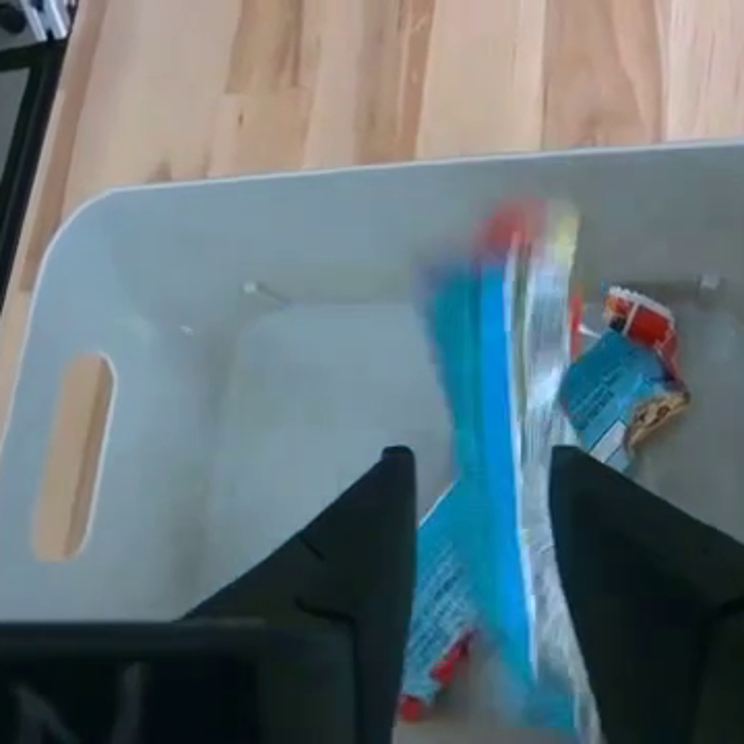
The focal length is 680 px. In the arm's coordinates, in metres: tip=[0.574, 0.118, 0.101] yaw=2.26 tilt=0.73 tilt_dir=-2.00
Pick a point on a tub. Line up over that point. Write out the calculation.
Tub: pixel (292, 207)
Where the gripper would land: (588, 517)
Error right in the picture ≈ -0.060 m
Error up in the picture ≈ 0.075 m
Picture right, in the arm's axes = (cos(yaw), sin(yaw)) = (cos(2.26), sin(2.26)) = (-0.636, 0.772)
Picture up, in the arm's axes = (-sin(yaw), cos(yaw)) = (-0.772, -0.636)
Move = error right · picture right + error up · picture up = -0.060 · (-0.636, 0.772) + 0.075 · (-0.772, -0.636) = (-0.020, -0.094) m
New position = tip + move = (0.574, 0.118) + (-0.020, -0.094) = (0.554, 0.024) m
Length of the move = √((-0.020)² + (-0.094)²) = 0.096 m
Lined up before the move (within 0.02 m)? 0.096 ≥ 0.02, so no
